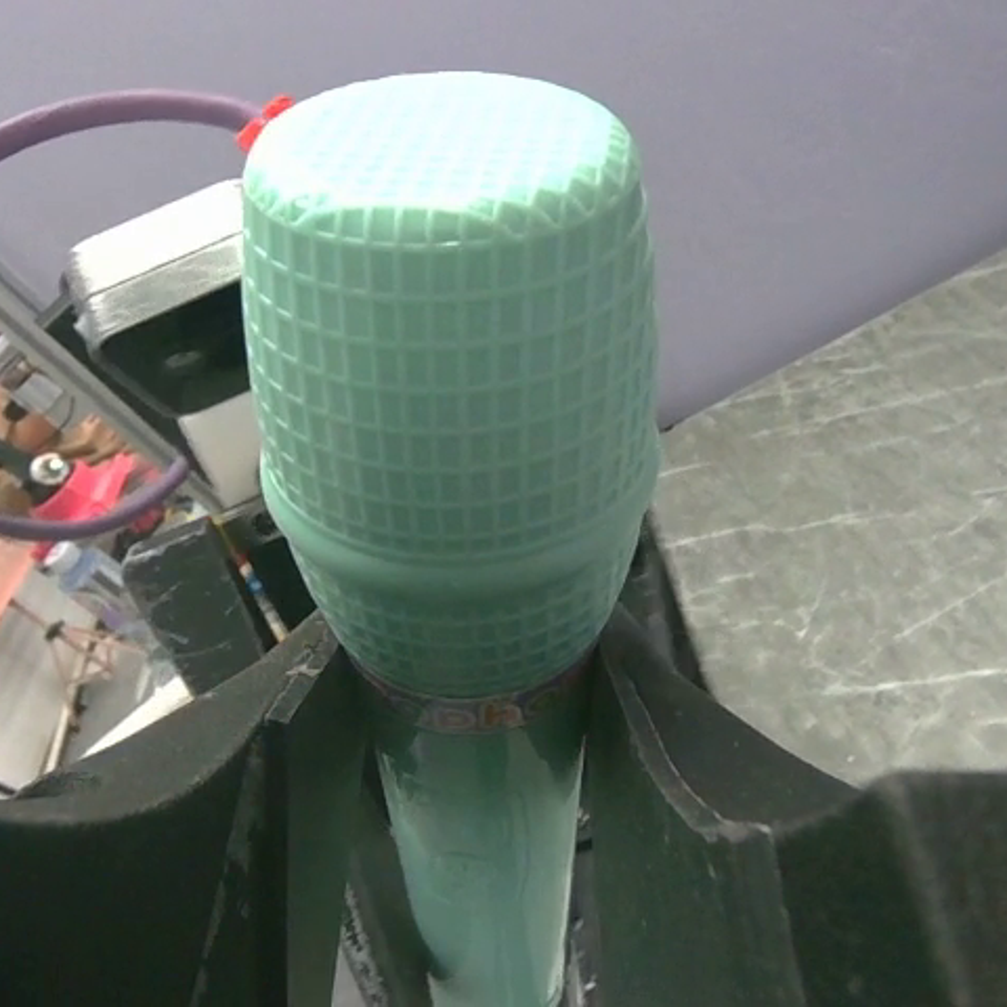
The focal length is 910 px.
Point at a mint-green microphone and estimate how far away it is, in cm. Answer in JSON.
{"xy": [450, 319], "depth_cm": 7.4}
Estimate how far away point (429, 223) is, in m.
0.070
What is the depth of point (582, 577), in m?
0.094
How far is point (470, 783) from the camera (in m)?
0.119
